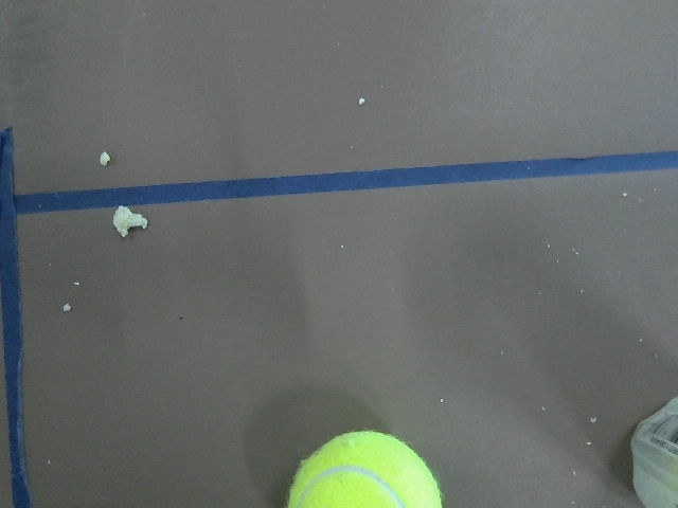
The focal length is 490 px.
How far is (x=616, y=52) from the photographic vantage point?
267 millimetres

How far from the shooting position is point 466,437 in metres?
0.260

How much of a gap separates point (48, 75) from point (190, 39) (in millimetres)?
76

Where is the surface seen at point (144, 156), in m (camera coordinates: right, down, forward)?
(-0.101, -0.052, 0.255)

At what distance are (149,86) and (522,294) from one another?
0.739 ft

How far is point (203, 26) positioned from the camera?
10.15 inches

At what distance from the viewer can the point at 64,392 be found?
25.1cm

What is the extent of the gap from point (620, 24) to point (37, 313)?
34.6 cm

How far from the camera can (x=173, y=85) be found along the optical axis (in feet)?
0.842

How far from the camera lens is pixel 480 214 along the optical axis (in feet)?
0.862

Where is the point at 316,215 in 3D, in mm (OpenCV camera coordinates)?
(-12, -22, 259)

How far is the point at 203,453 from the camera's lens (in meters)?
0.253

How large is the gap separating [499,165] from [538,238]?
4.5 cm

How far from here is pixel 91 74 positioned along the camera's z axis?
255mm

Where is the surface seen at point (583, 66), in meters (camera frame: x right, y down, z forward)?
(0.132, -0.103, 0.266)

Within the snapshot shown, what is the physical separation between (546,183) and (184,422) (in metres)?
0.228

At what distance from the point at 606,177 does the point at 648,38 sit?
81 mm

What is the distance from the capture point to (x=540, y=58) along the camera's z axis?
26.5 cm
